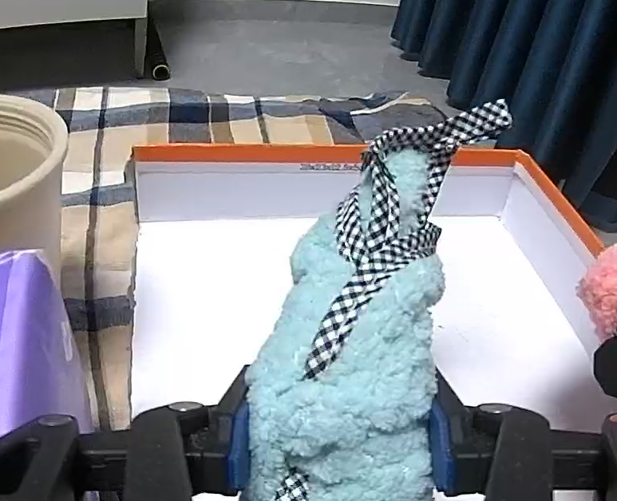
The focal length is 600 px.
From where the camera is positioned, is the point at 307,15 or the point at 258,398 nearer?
the point at 258,398

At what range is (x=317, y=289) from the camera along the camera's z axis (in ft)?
0.410

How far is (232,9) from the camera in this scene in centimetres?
162.0

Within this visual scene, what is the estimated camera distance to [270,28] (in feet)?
5.326

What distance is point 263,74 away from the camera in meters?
1.395

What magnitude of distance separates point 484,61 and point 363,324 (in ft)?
4.344

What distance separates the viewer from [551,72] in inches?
41.63

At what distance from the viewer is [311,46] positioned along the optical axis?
1.569m

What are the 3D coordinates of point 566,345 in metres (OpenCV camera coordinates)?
(0.124, 0.046, 0.266)

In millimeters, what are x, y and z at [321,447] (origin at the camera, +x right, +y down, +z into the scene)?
(2, 37, 107)

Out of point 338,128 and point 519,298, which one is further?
point 338,128

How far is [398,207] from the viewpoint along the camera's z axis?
0.137 metres

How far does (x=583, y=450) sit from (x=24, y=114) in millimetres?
215

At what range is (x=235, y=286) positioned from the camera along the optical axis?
0.973ft

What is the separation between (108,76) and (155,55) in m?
0.122

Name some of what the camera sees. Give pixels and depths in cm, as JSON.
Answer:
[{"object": "checked cloth", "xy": [104, 211], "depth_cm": 32.4}, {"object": "fluffy light-blue slipper", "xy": [355, 339], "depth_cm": 11.3}]

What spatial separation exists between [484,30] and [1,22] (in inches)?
41.02

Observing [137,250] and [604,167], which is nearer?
[137,250]
